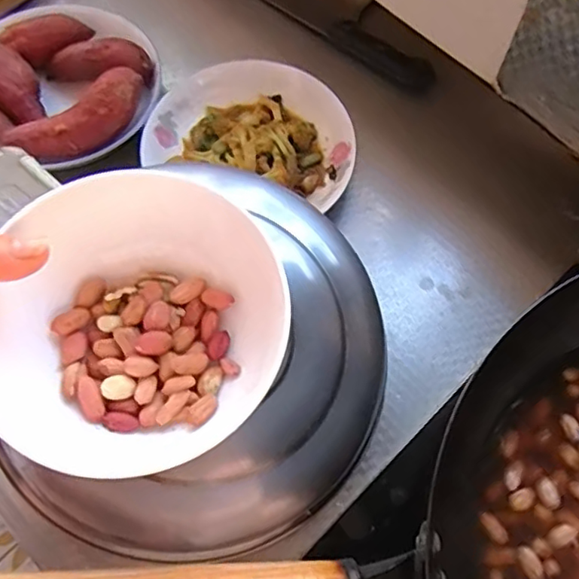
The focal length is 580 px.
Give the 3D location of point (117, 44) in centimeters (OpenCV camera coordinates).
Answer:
(-15.6, -22.4, 55.0)

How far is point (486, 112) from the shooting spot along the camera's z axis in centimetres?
57.5

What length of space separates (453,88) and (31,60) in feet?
1.368

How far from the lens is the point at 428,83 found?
1.914 feet

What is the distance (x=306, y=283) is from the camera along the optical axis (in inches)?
16.46

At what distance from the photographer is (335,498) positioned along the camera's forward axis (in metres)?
0.447

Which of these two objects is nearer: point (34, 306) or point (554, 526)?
point (34, 306)

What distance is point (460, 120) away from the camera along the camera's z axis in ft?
1.937

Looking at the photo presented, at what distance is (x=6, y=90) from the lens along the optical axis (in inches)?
21.84

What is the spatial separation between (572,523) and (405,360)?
0.649 ft

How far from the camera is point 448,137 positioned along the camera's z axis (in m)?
0.605

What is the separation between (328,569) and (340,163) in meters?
0.371

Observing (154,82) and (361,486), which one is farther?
(154,82)

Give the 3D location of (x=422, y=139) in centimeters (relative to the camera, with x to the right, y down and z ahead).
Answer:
(14.5, -16.2, 61.8)

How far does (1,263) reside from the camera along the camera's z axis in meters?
0.235

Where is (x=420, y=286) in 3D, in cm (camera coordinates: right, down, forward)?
(11.9, -0.3, 51.3)

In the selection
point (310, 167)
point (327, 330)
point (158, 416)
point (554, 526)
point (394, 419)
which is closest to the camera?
point (158, 416)

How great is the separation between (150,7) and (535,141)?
0.453 meters

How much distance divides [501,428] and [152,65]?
0.454m

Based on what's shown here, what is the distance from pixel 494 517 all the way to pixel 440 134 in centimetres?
41.3

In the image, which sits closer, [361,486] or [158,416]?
[158,416]

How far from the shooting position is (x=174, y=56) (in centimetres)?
65.9

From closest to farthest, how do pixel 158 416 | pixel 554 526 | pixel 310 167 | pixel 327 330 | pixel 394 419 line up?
pixel 158 416
pixel 554 526
pixel 327 330
pixel 394 419
pixel 310 167
